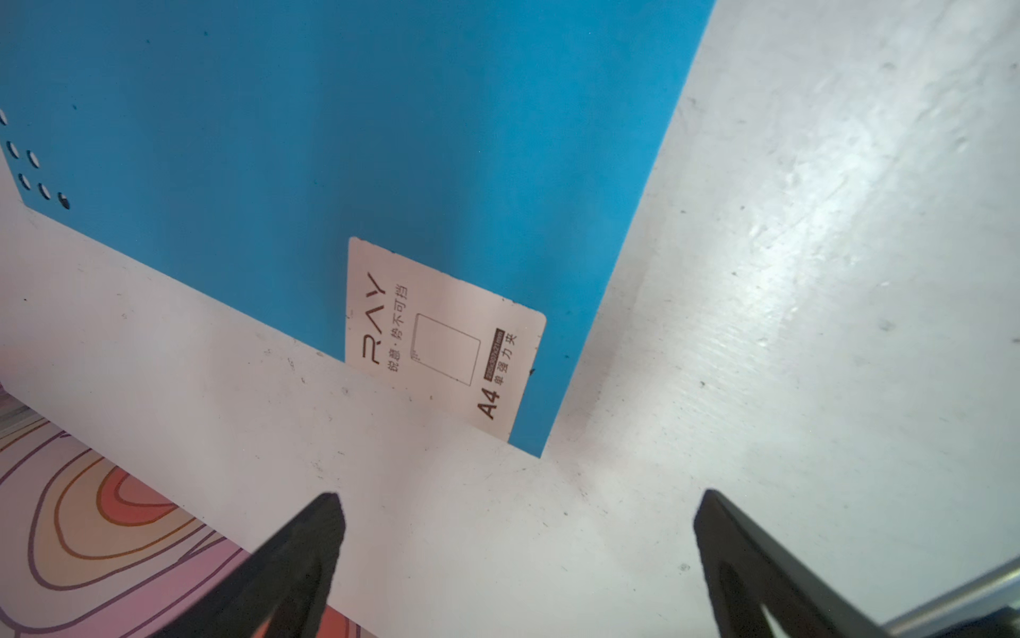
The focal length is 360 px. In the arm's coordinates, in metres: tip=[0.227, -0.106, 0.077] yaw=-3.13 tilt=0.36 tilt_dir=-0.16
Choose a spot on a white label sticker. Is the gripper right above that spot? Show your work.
White label sticker: at (441, 331)
Spot straight below the gripper: (549, 415)
Offset right in the image ≈ -0.043 m
Offset up in the image ≈ 0.025 m
Image right, in the arm's axes = (cos(yaw), sin(yaw)) = (cos(-3.13), sin(-3.13)) = (-1.000, -0.012)
Image up, in the arm's axes = (-sin(yaw), cos(yaw)) = (0.012, -1.000)
Move = offset right × image right + offset up × image up = -0.043 × (-1.000, -0.012) + 0.025 × (0.012, -1.000) = (0.043, -0.024) m
Target = tip + move = (0.227, -0.106) + (0.043, -0.024) = (0.270, -0.130) m
Length of the move = √(0.043² + (-0.024)²) = 0.049 m
Lined up (within 0.02 m)? 0.049 ≥ 0.02, so no
